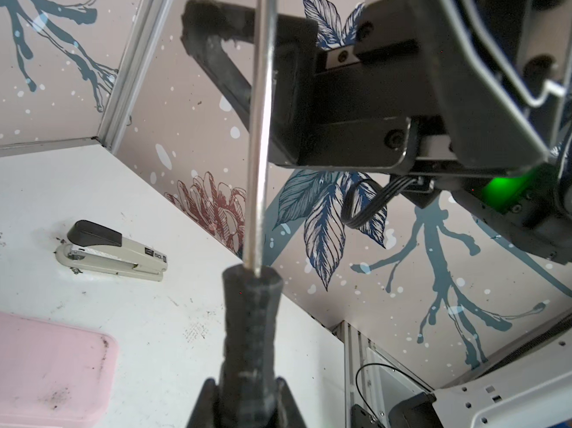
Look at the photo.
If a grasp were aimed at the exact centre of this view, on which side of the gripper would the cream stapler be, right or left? Left
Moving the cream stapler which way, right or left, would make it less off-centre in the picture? Right
